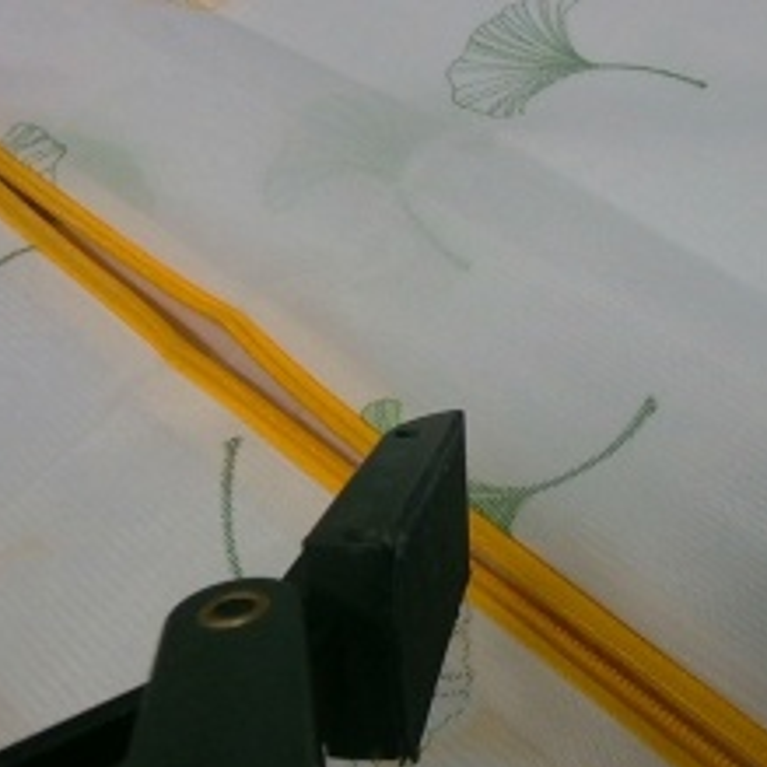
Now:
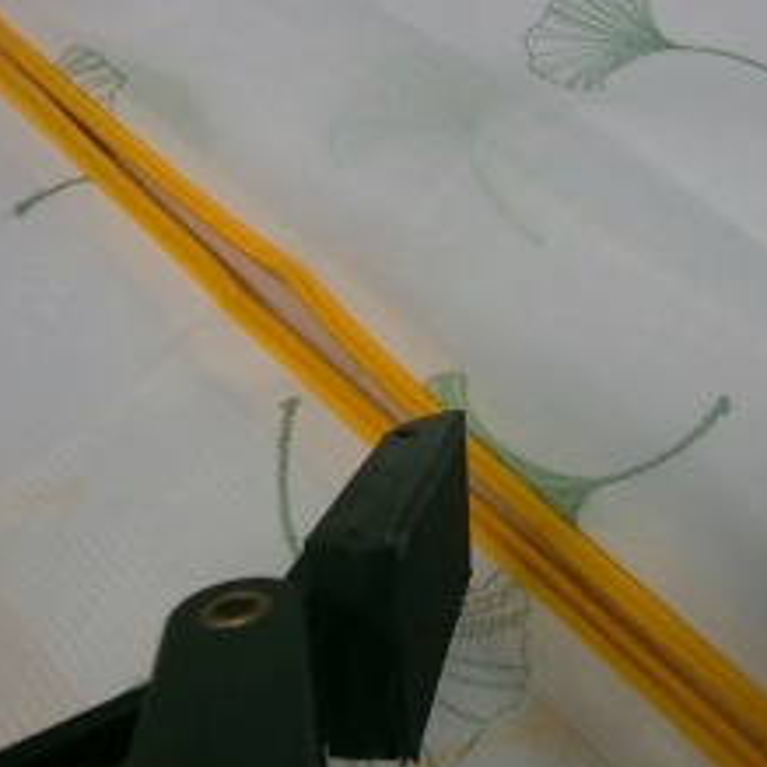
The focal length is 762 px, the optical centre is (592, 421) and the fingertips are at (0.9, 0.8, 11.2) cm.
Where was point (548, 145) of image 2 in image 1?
[471, 173]
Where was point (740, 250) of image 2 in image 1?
[663, 255]
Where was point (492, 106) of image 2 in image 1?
[416, 141]
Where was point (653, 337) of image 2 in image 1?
[580, 347]
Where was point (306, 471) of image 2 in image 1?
[250, 506]
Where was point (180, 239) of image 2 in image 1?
[122, 296]
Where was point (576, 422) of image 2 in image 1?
[508, 434]
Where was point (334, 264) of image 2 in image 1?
[270, 306]
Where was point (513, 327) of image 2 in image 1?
[444, 350]
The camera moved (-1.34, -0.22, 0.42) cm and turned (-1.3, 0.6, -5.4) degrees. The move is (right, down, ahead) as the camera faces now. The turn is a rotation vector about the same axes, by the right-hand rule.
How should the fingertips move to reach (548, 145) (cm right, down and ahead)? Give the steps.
Same point in image 1: (471, 173)
Lens distortion: small
Corrected for the turn = (471, 173) rotated by (1.3, -0.6, 5.4) degrees = (487, 143)
Parallax in x = 487 − 548 = -61 px
Pixels from centre = 487 − 592 = -105 px
Depth = (focal length × move right − pixels from centre × move ahead) ÷ parallax = (762 × (-1.34) − (-105) × 0.42) ÷ (-61) = (-1021.08 − (-44.1)) ÷ (-61) = -976.98 ÷ (-61) = 16.0 cm
Right of the camera = (x − centre x) × depth ÷ focal length = (548 − 592) × 16.0 ÷ 762 = -0.9 cm
Down from the camera = (y − centre y) × depth ÷ focal length = (145 − 421) × 16.0 ÷ 762 = -5.8 cm
Offset = (right, down, depth) − fingertips = (-0.9, -5.8, 16.0) − (0.9, 0.8, 11.2) = (-1.8, -6.6, 4.8) cm
Between the fingers? no
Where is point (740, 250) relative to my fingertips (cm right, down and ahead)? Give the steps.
Same point in image 1: (663, 255)
Lens distortion: small
Corrected for the turn = (663, 255) rotated by (1.3, -0.6, 5.4) degrees = (671, 244)
Parallax in x = 671 − 740 = -69 px
Pixels from centre = 671 − 592 = 79 px
Depth = (focal length × move right − pixels from centre × move ahead) ÷ parallax = (762 × (-1.34) − 79 × 0.42) ÷ (-69) = (-1021.08 − 33.18) ÷ (-69) = -1054.26 ÷ (-69) = 15.3 cm
Right of the camera = (x − centre x) × depth ÷ focal length = (740 − 592) × 15.3 ÷ 762 = 3.0 cm
Down from the camera = (y − centre y) × depth ÷ focal length = (250 − 421) × 15.3 ÷ 762 = -3.4 cm
Offset = (right, down, depth) − fingertips = (3.0, -3.4, 15.3) − (0.9, 0.8, 11.2) = (2.1, -4.2, 4.1) cm
Between the fingers? no
